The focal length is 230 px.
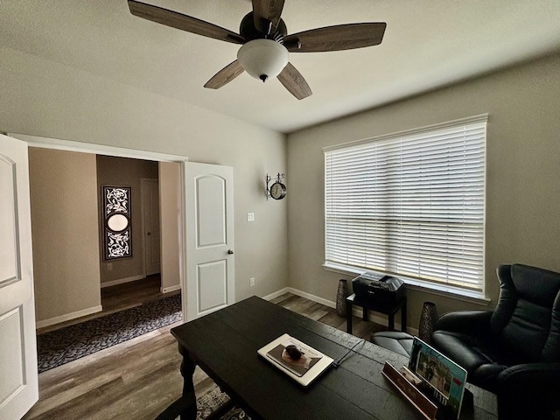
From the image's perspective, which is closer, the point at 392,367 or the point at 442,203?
the point at 392,367

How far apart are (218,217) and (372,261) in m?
2.08

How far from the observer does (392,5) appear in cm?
140

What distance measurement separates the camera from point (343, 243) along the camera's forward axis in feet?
10.9

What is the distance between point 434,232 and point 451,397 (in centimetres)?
199

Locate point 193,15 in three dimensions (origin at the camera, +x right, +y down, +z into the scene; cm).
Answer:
(-55, -124, 147)

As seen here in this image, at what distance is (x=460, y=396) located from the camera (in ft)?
2.77

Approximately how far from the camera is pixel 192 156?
2.79m

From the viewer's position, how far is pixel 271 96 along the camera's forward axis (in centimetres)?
256

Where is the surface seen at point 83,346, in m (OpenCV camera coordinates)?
(-2.11, 1.46, 2.48)

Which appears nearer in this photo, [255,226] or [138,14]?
[138,14]

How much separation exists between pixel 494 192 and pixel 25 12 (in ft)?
12.4

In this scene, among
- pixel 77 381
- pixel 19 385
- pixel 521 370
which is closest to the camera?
pixel 521 370

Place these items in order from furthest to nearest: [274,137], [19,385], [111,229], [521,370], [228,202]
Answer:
[111,229]
[274,137]
[228,202]
[19,385]
[521,370]

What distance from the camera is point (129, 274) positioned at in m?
4.70

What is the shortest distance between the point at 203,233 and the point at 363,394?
228 centimetres

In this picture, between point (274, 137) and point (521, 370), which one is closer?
point (521, 370)

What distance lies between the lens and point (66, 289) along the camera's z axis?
307 centimetres

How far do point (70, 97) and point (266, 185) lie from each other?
7.72 feet

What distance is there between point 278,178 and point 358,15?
2402mm

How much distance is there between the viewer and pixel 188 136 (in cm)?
276

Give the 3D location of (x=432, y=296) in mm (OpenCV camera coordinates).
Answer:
(1649, 931, 2494)

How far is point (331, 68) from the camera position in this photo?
6.72 feet
